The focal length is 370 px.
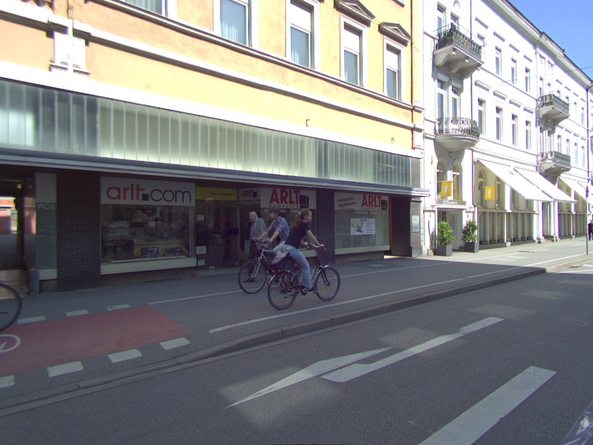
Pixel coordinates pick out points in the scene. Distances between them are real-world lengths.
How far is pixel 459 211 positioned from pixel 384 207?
6862 mm

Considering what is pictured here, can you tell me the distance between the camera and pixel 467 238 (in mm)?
19124

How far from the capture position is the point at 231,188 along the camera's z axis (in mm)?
11635

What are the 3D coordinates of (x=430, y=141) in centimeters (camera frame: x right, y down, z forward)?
(635, -367, 1710)

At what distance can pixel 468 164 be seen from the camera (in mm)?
19266

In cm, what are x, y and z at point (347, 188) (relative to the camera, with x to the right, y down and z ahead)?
(170, -108, 1212)

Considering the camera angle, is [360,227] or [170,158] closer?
[170,158]

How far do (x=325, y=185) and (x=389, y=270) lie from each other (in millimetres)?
3210

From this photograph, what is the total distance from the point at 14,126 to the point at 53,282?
10.5ft

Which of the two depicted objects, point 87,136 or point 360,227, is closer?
point 87,136

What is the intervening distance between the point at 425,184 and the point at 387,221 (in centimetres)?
240

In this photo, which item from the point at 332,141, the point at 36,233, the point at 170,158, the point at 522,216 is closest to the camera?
the point at 36,233

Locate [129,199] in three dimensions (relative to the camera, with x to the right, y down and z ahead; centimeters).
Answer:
(-398, -52, 893)

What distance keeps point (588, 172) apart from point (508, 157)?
1844 cm

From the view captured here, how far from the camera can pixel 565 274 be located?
11.2 meters

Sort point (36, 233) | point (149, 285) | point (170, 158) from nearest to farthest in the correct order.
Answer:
point (36, 233), point (149, 285), point (170, 158)

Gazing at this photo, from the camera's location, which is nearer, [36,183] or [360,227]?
[36,183]

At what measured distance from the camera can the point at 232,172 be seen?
31.0ft

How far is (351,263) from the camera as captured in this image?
13.0 m

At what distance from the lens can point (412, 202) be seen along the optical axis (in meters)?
15.9

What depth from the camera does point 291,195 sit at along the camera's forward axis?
1195 cm

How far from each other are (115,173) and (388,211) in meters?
12.5

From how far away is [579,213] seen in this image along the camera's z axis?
3273 centimetres
